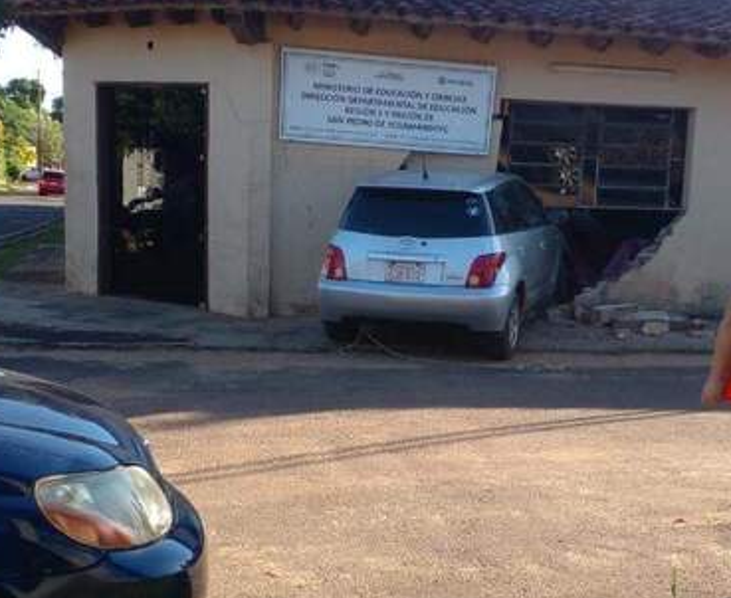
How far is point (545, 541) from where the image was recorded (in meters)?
4.83

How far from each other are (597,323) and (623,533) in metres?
6.01

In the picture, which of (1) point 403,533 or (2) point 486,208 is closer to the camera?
(1) point 403,533

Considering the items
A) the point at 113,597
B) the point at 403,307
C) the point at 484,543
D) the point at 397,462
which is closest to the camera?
the point at 113,597

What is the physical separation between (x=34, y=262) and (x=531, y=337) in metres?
8.84

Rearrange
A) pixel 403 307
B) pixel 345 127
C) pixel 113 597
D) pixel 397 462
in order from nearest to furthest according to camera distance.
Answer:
pixel 113 597
pixel 397 462
pixel 403 307
pixel 345 127

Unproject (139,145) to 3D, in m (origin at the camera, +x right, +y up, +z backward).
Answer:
(-2.57, 1.76, -12.05)

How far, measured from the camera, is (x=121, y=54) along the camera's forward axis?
1167 centimetres

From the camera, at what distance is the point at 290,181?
11022 mm

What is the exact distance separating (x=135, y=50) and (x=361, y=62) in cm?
256

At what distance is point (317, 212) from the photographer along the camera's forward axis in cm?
1113

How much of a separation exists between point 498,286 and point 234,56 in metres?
4.03

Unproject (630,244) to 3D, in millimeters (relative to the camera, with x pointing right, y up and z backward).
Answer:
(3209, 660, -12344)

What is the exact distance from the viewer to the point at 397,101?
36.2 feet

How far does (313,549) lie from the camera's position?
4716 millimetres

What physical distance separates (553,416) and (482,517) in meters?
2.28

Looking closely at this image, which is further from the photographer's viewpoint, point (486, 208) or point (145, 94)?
point (145, 94)

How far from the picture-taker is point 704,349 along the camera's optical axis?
10016 millimetres

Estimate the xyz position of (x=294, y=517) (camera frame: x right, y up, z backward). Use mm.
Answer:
(-346, -1070, -5116)

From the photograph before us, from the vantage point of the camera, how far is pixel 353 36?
10.9 meters

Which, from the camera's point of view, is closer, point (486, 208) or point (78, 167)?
point (486, 208)

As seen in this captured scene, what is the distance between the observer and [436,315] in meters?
8.75

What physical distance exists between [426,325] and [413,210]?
111 cm
